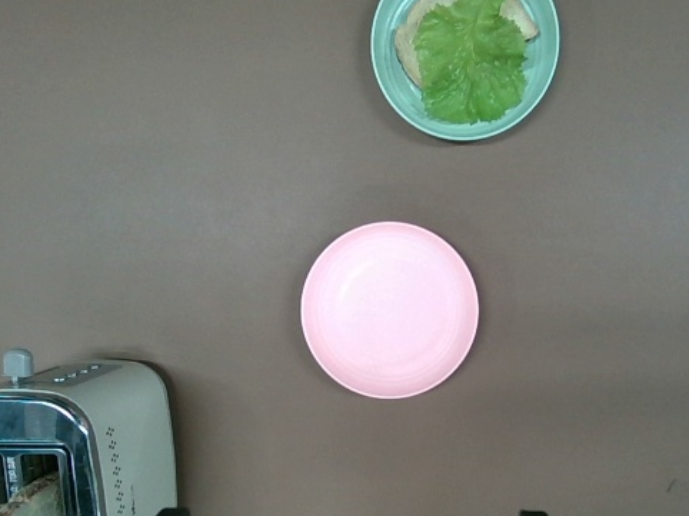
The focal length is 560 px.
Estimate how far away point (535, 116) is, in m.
0.603
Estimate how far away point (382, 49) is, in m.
0.580
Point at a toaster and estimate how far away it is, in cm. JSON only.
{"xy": [87, 425], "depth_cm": 50.0}
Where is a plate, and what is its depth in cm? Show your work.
Pixel: (389, 293)
Endpoints: (302, 310), (478, 310)
Size in pixels = 478 - 302 = 176 px
True size ≈ 19.7 cm
Depth = focal length × true size / size in pixels = 560 × 19.7 / 176 = 62.7 cm
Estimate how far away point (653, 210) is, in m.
0.613
